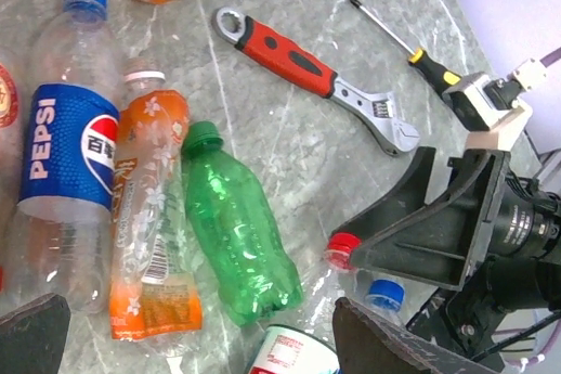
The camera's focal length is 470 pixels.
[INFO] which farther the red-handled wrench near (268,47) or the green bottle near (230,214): the red-handled wrench
